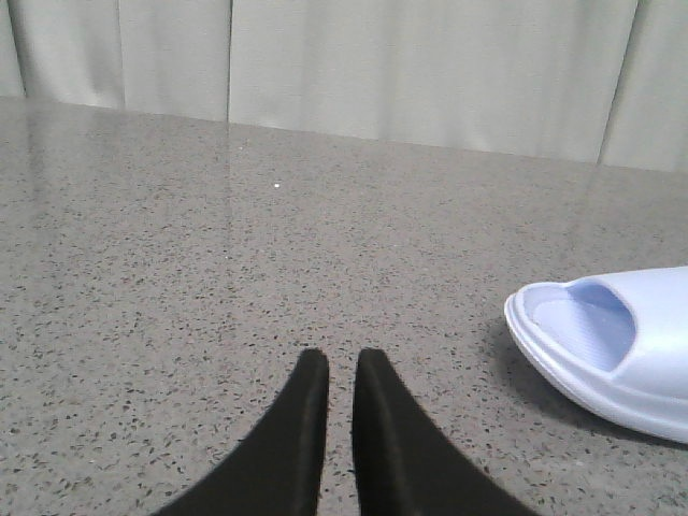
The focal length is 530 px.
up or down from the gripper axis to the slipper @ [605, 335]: down
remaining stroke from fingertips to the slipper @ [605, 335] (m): 0.114
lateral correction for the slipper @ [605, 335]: right
